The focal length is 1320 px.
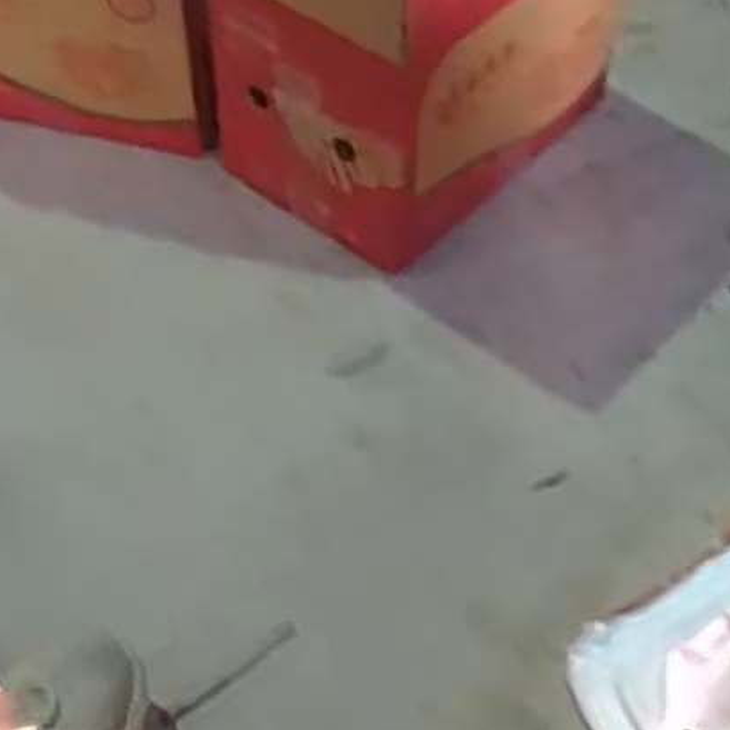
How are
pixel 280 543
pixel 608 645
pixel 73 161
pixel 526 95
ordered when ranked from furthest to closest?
pixel 73 161, pixel 526 95, pixel 280 543, pixel 608 645

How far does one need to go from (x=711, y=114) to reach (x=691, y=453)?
329 millimetres

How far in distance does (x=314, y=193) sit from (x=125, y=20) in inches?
7.19

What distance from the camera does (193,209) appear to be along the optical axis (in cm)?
103.3

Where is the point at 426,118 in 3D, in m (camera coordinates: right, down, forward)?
(0.039, -0.157, 0.836)

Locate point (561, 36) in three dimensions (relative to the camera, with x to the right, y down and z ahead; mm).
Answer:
(140, -234, 935)

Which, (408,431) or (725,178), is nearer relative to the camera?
(408,431)

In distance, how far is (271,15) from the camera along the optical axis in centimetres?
81.6

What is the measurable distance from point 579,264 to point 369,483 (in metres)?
0.23

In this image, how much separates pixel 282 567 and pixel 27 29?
0.43 m

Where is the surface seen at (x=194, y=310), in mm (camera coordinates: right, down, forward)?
(-120, -38, 922)

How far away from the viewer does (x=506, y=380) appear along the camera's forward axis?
35.26 inches

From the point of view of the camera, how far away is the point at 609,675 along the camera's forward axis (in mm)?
503

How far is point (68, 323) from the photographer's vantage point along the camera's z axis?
0.93m

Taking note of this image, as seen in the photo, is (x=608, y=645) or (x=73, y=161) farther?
(x=73, y=161)

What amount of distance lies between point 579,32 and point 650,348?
0.767ft

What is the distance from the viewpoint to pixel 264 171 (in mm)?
980

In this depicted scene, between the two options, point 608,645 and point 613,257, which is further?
point 613,257

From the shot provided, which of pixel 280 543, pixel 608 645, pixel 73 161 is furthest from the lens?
pixel 73 161

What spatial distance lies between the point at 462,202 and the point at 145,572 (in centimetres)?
34.3

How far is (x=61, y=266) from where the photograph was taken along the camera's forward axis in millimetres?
936

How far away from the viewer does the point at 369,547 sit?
2.751 ft

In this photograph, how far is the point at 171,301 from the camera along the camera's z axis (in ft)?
3.04
